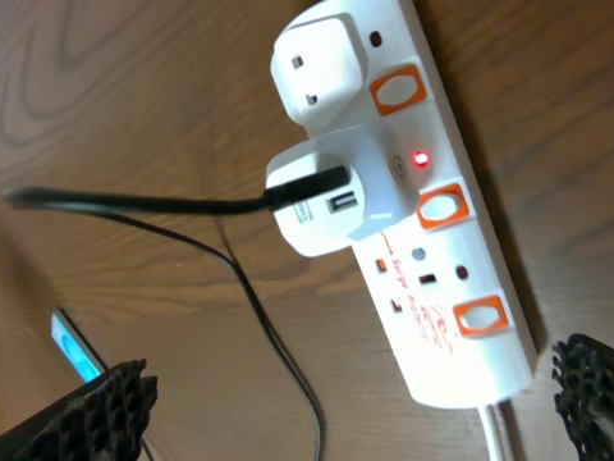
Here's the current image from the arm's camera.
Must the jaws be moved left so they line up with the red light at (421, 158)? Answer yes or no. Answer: No
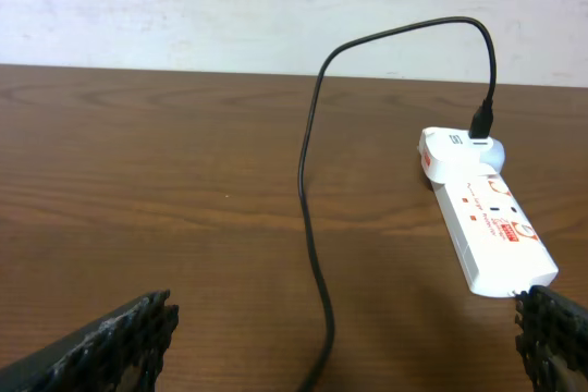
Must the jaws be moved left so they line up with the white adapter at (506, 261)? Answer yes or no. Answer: No
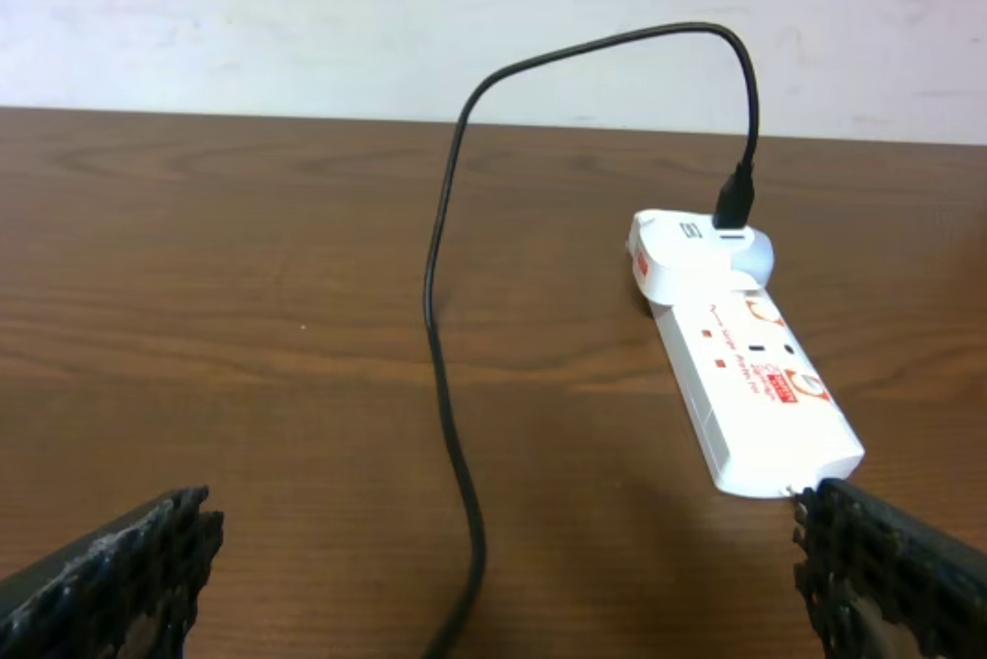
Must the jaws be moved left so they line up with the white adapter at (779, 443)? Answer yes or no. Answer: No
